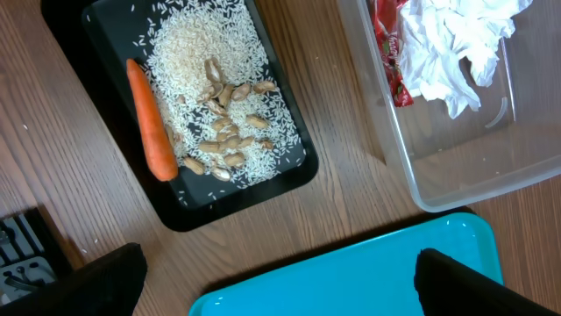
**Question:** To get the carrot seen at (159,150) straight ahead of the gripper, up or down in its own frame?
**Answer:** down

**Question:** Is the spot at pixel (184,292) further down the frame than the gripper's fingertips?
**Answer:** Yes.

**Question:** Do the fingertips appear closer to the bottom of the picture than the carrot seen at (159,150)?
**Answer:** Yes.

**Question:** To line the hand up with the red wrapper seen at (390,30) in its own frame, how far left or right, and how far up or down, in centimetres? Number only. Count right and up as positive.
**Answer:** [10.3, 6.4]

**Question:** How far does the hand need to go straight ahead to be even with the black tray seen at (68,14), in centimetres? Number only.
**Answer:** 25.0

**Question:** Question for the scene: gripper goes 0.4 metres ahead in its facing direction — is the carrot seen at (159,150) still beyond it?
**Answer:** No.

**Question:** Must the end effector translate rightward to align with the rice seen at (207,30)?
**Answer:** No.

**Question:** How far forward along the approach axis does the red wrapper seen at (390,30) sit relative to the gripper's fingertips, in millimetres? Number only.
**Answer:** 224

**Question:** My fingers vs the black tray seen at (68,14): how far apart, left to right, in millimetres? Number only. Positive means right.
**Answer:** -216

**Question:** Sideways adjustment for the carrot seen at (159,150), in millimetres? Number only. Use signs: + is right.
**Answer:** -133

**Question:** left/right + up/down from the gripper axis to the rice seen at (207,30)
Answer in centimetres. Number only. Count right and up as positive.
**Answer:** [-7.8, 6.3]

